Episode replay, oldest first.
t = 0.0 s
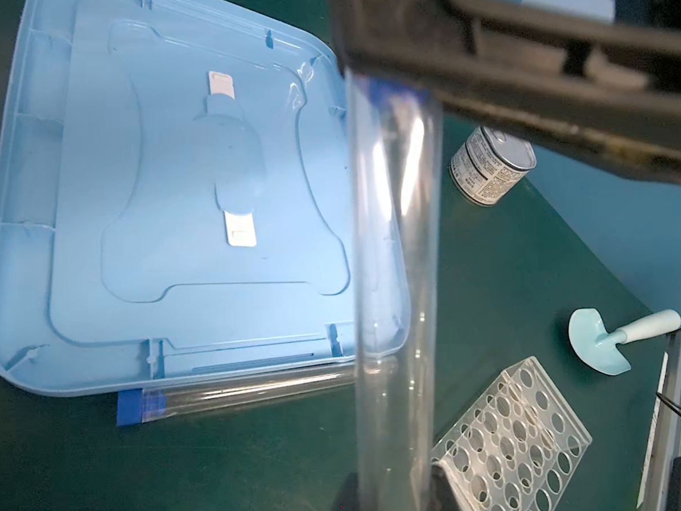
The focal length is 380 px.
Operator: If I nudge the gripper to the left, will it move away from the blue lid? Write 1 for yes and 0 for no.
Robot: 0
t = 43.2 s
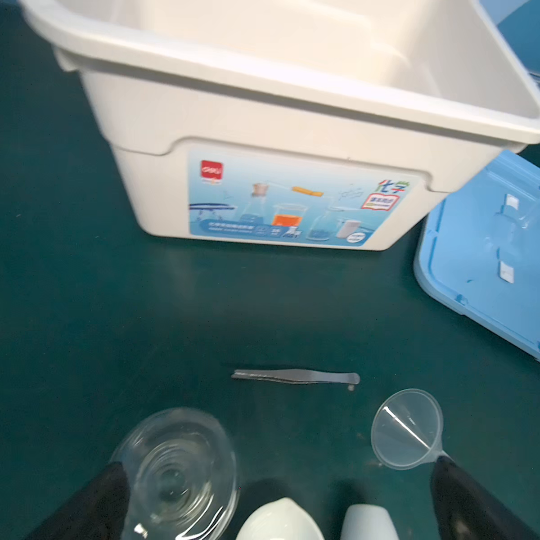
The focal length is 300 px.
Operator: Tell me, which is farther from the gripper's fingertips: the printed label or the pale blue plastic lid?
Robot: the pale blue plastic lid
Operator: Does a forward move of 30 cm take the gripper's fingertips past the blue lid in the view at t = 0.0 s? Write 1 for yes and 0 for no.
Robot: 1
